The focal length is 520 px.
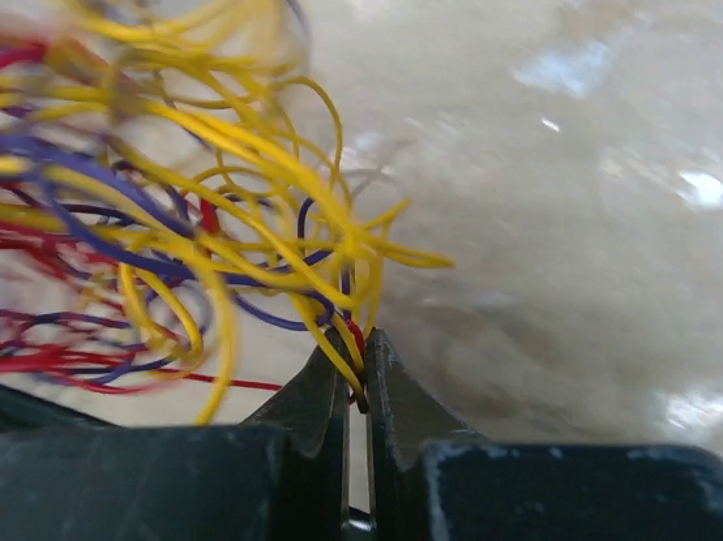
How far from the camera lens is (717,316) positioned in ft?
0.41

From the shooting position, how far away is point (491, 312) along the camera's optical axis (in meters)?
0.15

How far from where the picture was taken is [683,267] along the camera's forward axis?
129 mm

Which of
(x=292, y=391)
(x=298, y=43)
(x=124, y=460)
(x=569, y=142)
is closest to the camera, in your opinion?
(x=124, y=460)

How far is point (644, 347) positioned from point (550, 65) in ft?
0.27

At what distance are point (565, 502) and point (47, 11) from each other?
323 millimetres

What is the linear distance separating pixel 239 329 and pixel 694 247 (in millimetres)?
151

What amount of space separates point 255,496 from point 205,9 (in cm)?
22.1

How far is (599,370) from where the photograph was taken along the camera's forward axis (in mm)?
138

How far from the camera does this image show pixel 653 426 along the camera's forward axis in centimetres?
13.1

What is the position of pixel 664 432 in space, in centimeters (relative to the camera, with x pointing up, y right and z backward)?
(-4.2, 7.8, -13.0)

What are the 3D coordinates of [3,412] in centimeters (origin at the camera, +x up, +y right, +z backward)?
(-7.4, -18.6, -26.3)

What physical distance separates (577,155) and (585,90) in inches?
0.71

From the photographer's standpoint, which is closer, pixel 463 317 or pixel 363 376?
pixel 363 376

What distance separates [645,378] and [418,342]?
0.211 feet

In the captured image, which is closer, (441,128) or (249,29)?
(441,128)

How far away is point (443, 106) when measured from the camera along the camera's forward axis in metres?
0.16

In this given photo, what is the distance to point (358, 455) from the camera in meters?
0.17

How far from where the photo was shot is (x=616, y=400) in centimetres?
13.5

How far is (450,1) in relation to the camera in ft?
0.53

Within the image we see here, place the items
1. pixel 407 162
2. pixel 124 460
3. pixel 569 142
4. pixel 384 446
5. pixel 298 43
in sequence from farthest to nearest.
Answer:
pixel 298 43 > pixel 407 162 > pixel 569 142 > pixel 384 446 > pixel 124 460

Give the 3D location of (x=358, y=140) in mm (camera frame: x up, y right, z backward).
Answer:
(44, -1, -175)
